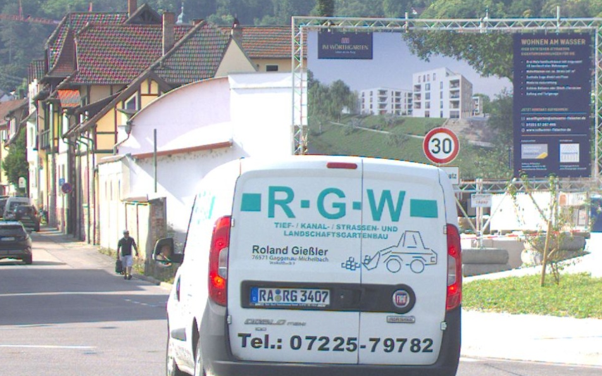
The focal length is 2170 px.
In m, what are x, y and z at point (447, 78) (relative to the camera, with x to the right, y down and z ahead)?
(3.05, -2.25, 44.96)

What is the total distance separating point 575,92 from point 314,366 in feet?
105

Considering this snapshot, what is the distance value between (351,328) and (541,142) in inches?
1250

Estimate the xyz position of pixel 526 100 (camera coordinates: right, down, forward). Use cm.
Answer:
(470, -180, 4515)

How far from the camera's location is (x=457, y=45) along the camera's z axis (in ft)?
147

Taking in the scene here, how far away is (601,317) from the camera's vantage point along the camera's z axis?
1026 inches

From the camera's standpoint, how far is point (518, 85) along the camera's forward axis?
45131 millimetres

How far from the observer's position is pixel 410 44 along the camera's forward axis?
4484 cm

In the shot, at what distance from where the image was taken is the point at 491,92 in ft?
148

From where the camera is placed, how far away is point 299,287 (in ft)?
45.1

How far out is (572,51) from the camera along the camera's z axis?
45216 millimetres

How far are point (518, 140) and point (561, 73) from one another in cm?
169

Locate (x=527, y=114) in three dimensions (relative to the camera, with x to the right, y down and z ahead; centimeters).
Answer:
(472, -151, 4512)

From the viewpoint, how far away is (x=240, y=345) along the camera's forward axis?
13.7 m

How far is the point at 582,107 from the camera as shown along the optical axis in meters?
45.2
